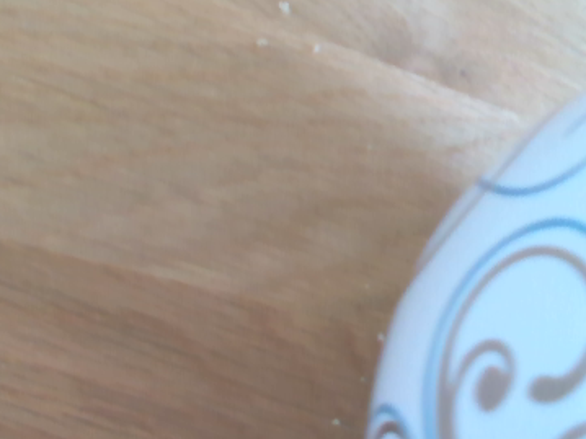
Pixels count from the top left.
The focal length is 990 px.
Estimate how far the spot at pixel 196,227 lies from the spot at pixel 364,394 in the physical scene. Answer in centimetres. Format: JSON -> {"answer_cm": 4}
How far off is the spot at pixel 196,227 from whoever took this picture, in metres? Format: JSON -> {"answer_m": 0.15}
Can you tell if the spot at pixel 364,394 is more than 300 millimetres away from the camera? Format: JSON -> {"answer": false}
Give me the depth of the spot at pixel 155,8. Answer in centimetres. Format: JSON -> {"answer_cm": 15}
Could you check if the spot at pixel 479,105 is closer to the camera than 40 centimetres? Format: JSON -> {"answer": true}
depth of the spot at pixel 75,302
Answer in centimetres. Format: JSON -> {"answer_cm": 14}
